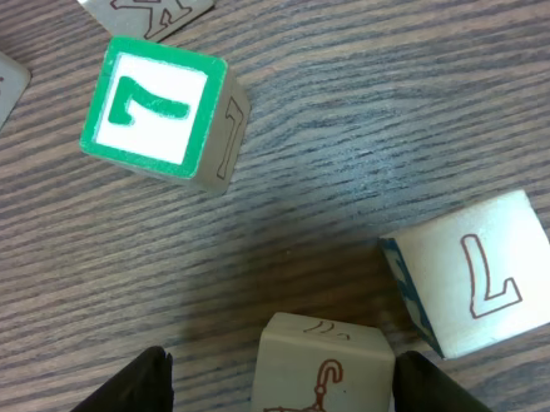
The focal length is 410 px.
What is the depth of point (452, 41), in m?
0.12
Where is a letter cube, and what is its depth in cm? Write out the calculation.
Position in the image: (169, 107)
Opposite edges: (151, 174), (186, 51)
Span in the image = sqrt((186 - 151)^2 + (174 - 51)^2) = 128 px
Physical span ≈ 2.9 cm
Distance = focal length * physical span / span in the image = 410 * 2.9 / 128 = 9.3 cm
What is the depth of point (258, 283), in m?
0.12
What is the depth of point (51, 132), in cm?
12.7
